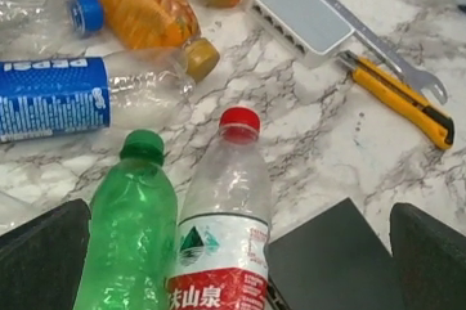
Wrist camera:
Is the blue cap at x=84, y=8 inside a full-height crop that spans from the image's left edge to the gripper? -> Yes
To drop the bottle at x=121, y=305 out of the shot soonest, which way should the camera pan, right or left? -> Right
If I flick the blue cap at x=84, y=8 sideways toward whichever left-or-right border of the image is farthest, does it go left or right? -> Right
Would shoving the bottle at x=121, y=305 leftward bring it closer to the middle of the picture? -> No
